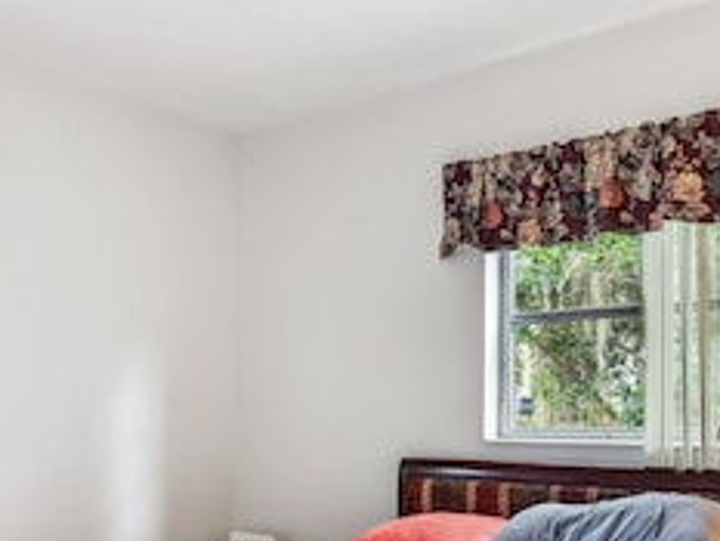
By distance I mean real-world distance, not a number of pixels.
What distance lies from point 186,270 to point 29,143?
0.85 metres

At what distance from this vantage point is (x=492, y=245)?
11.2ft

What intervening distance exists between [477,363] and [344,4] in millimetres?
1378

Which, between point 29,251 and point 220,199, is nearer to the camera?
point 29,251

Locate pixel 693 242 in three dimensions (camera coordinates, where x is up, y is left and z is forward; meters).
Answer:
(0.08, -1.10, 2.88)

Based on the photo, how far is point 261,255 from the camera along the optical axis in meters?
4.40

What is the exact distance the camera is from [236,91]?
4057 mm

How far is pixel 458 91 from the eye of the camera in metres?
3.75

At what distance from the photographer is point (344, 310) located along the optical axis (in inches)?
158

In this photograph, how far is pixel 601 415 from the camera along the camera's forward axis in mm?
3206

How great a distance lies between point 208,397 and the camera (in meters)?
4.29

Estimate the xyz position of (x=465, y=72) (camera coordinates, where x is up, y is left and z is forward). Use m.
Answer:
(0.77, -0.44, 3.74)

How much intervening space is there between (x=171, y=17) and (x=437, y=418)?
1765 millimetres

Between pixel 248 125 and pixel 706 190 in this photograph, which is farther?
pixel 248 125

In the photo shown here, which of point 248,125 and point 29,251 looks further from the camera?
point 248,125

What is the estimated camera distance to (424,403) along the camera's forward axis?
3654mm

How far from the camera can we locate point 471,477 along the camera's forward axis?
3.33 m

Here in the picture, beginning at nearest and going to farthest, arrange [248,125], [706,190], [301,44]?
[706,190]
[301,44]
[248,125]

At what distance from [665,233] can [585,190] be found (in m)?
0.35

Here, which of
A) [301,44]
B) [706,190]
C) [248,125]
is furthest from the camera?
[248,125]

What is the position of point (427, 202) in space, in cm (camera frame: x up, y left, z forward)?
(26, -30, 379)

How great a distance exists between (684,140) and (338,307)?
66.9 inches

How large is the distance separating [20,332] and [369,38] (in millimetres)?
1755
